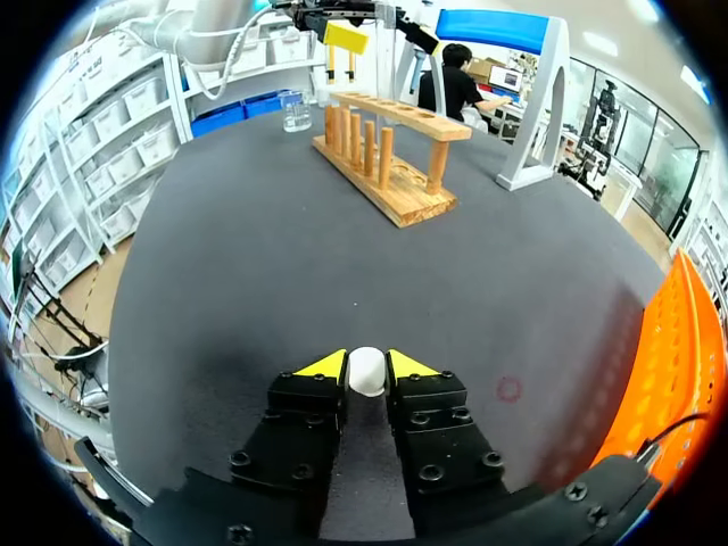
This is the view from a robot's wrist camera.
Depth to pixel (290, 224), please. Answer in a sentence.
That's 20.9 centimetres.
Estimate how far from the lens pixel (229, 152) is. Answer in a sentence.
I'd say 36.4 centimetres.
Give me the range from the camera to pixel (256, 147). Tell me briefly.
Roughly 36.5 centimetres.
